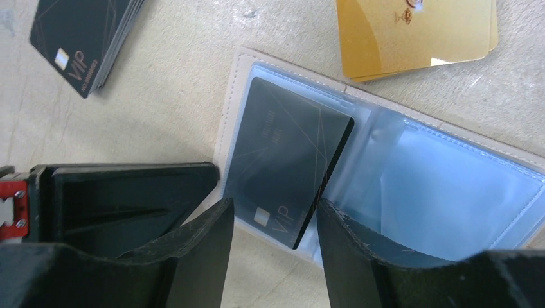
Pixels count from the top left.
If you use the card holder near column 441, row 187 as a reference, is the black card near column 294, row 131 on the left or the right in the photo?
left
Considering only the image's vertical axis, to reach the card holder near column 441, row 187, which way does the black card need to move?
down
